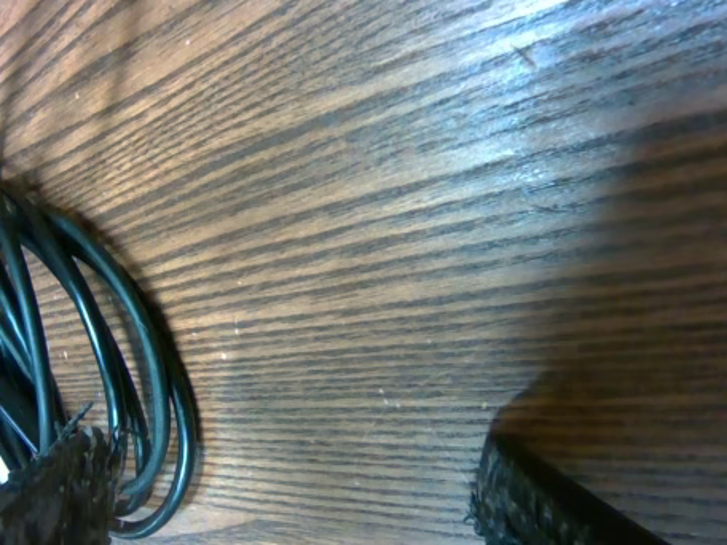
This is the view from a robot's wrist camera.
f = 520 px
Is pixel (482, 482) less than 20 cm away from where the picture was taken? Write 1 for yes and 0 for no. 1
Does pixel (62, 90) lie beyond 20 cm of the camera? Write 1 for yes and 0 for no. 0
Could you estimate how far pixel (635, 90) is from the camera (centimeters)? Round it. approximately 8 cm
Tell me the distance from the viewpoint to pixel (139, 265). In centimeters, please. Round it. approximately 13 cm
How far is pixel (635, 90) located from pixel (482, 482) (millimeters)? approximately 69 mm
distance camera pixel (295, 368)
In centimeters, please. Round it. approximately 12 cm
